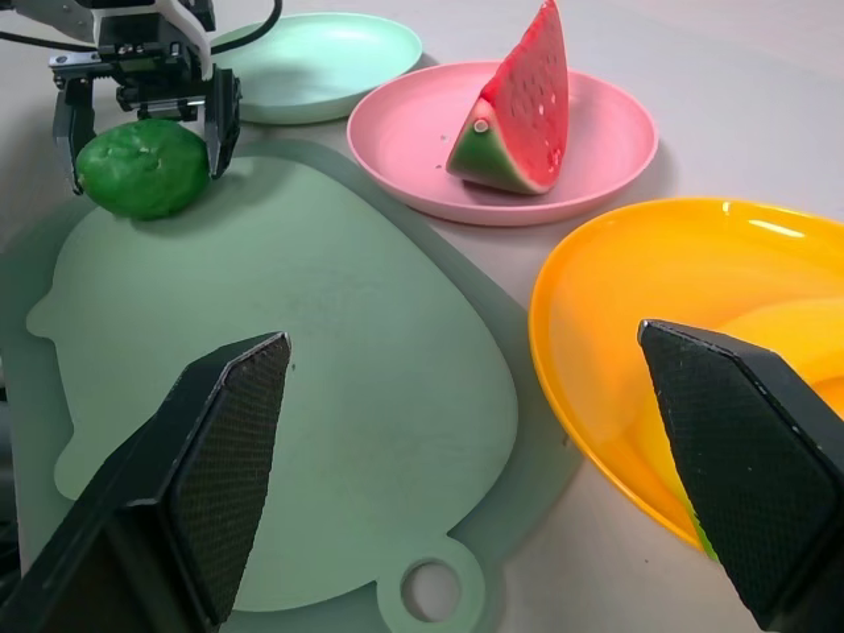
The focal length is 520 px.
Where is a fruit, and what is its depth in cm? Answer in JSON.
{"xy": [145, 168], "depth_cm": 26.7}
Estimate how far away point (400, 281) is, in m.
0.26
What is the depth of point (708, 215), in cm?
26.6
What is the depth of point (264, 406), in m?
0.09
